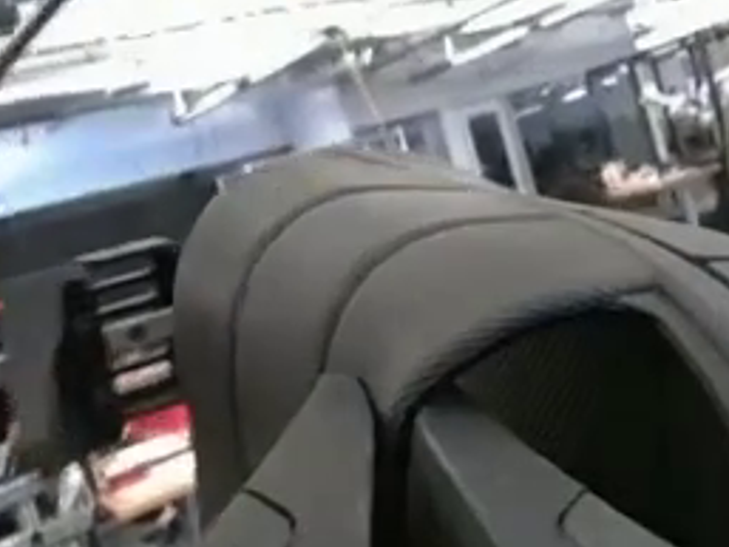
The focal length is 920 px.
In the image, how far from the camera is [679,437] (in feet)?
0.352

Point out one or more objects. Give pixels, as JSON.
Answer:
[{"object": "ribbed band", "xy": [628, 282]}]

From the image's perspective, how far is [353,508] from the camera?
0.234 ft

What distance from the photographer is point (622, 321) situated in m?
0.107

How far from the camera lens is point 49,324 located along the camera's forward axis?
11.65 inches

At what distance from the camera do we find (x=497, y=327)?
95mm

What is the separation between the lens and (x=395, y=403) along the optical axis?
0.313ft

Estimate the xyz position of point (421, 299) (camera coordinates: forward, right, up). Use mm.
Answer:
(102, 6, -3)

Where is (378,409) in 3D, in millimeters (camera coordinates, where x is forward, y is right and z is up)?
(96, 1, -14)

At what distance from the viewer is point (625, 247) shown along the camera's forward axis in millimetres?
108

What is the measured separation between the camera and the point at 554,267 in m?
0.102
